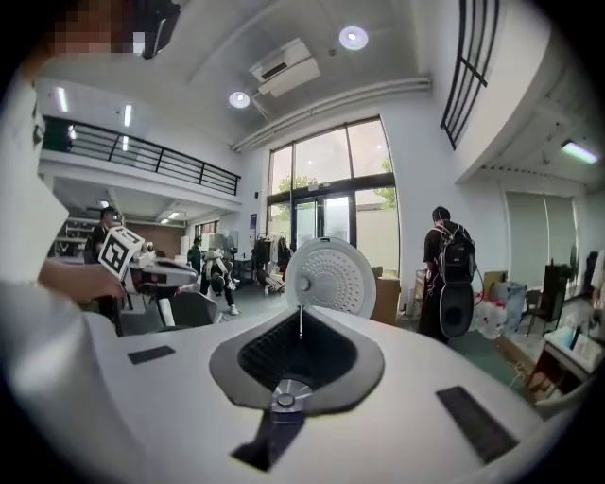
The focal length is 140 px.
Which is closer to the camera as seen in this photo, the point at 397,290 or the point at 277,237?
the point at 397,290

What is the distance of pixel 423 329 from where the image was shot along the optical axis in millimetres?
1392

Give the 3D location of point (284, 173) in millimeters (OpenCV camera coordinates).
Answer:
(-547, -2198, 4564)

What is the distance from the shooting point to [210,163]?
4.12 metres

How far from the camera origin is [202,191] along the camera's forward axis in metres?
3.74

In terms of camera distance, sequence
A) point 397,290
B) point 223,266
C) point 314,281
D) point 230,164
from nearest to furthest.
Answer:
1. point 314,281
2. point 397,290
3. point 223,266
4. point 230,164

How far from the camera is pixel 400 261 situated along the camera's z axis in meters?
2.58

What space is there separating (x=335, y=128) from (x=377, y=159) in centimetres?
182.0

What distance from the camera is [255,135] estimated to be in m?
4.30

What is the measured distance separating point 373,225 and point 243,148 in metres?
5.38

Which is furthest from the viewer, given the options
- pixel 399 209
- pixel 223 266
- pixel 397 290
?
pixel 399 209

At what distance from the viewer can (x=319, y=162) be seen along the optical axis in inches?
154.10

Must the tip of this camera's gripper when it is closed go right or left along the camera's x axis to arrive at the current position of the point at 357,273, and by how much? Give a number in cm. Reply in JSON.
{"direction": "right", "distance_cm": 13.9}

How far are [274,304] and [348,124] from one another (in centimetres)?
528.6

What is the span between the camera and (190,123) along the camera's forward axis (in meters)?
3.22

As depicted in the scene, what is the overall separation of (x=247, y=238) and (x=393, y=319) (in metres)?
4.43

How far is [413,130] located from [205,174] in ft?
19.92

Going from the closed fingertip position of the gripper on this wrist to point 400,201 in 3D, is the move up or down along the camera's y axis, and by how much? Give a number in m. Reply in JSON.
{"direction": "up", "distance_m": 0.818}

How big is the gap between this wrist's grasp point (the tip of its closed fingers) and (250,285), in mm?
4423

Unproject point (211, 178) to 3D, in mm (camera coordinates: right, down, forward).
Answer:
(-3036, -2069, 4233)

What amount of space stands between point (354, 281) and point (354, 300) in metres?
0.04

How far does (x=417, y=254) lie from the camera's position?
7.577 feet

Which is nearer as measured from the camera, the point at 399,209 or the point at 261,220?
the point at 399,209

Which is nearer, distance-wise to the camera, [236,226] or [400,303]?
[400,303]

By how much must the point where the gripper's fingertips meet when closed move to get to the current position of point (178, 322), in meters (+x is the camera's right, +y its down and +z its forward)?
(-1.060, 0.683, 0.814)

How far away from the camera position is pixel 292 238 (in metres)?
4.04

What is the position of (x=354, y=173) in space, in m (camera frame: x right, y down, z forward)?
(1.373, -1.673, 3.365)
